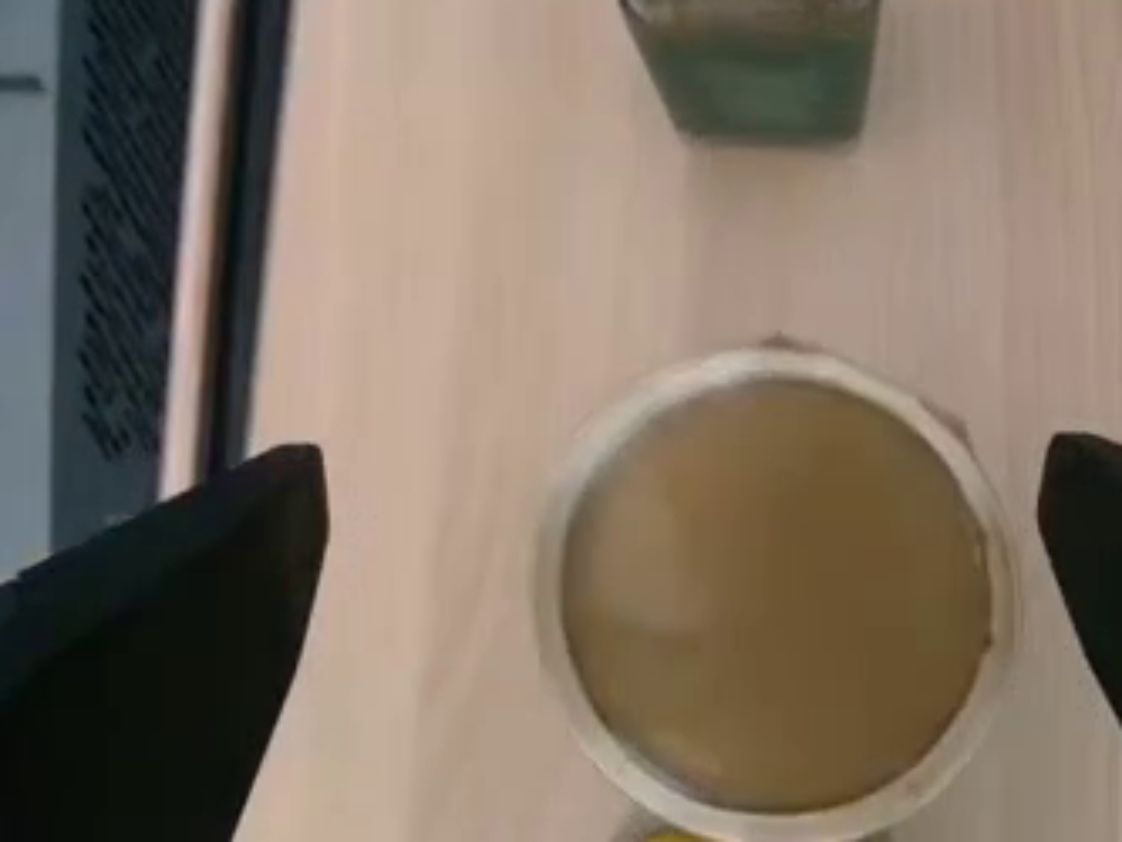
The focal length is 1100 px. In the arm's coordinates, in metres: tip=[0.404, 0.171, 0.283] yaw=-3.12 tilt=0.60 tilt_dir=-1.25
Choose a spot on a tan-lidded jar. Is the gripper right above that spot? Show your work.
Tan-lidded jar: pixel (773, 577)
Where the gripper would land: (723, 498)
Offset right in the picture ≈ 0.005 m
Offset up in the picture ≈ -0.009 m
Picture right, in the arm's axes = (cos(yaw), sin(yaw)) = (cos(-3.12), sin(-3.12)) = (-1.000, -0.022)
Picture up, in the arm's axes = (-sin(yaw), cos(yaw)) = (0.022, -1.000)
Move = offset right × picture right + offset up × picture up = 0.005 × (-1.000, -0.022) + (-0.009) × (0.022, -1.000) = (-0.005, 0.009) m
Goal = tip + move = (0.404, 0.171) + (-0.005, 0.009) = (0.399, 0.180) m
Length of the move = √((-0.005)² + 0.009²) = 0.010 m
Lined up (within 0.02 m)? 0.010 < 0.02, so yes
